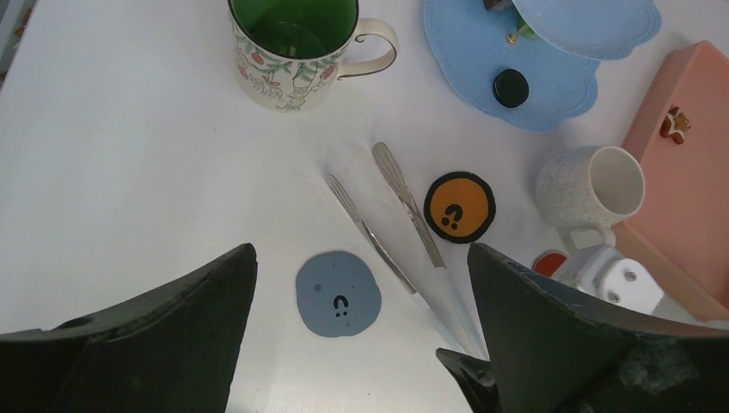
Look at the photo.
Q: Hauling the green mug @ <295, 33> over to the cream mug @ <609, 189>, which side of the green mug @ <295, 33> is the trailing side, left or right?
A: left
Q: Which direction should the green mug @ <295, 33> be nudged, left or right, to bring it sideways toward the cream mug @ <609, 189> in the picture?
A: right
